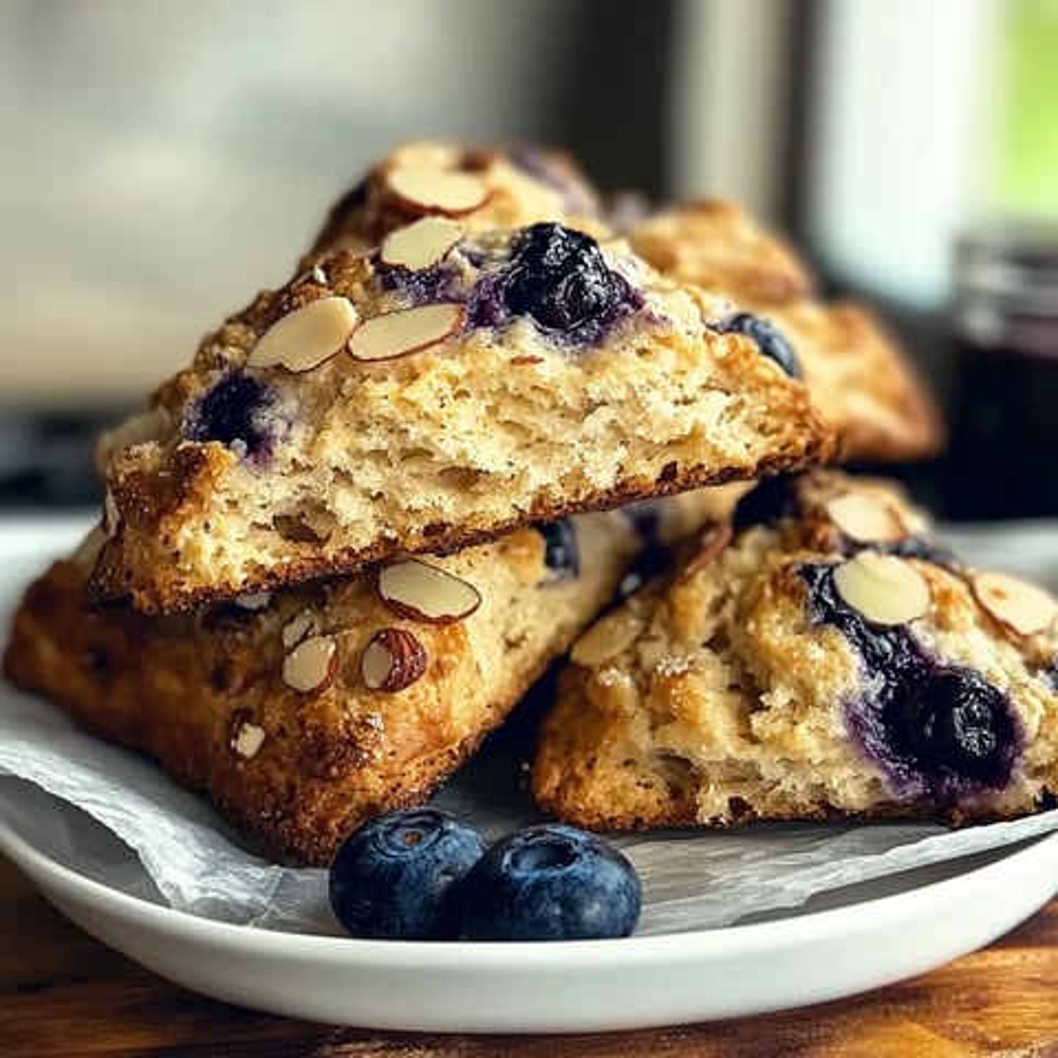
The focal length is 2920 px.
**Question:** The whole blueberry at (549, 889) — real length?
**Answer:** 1.8 cm

